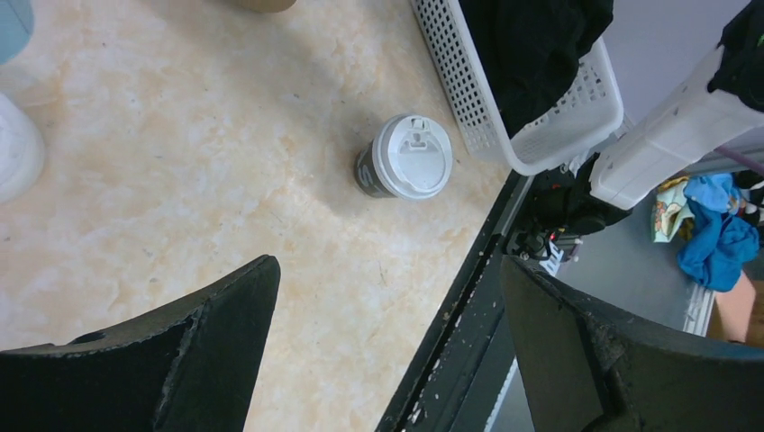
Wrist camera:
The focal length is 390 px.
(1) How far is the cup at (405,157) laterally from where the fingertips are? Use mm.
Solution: About 17 mm right.
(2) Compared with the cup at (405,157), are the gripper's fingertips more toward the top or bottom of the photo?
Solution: The gripper's fingertips are nearer the bottom of the photo than the cup at (405,157).
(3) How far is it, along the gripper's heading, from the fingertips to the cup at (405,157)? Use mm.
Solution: I'd say 210 mm.
